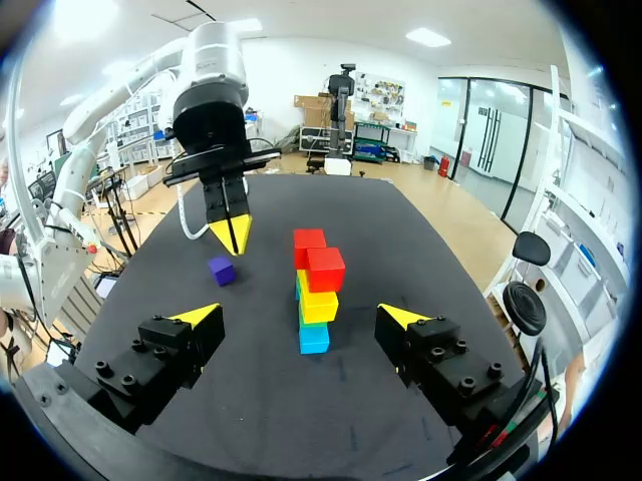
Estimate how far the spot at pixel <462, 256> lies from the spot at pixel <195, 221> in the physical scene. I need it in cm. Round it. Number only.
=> 205
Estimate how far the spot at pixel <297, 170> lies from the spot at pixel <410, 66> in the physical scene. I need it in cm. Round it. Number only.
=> 353
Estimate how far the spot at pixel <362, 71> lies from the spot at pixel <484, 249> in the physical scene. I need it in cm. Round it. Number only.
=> 381
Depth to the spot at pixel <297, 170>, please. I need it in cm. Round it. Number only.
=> 298
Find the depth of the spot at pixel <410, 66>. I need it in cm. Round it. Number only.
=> 305
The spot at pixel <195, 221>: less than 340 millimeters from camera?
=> nope
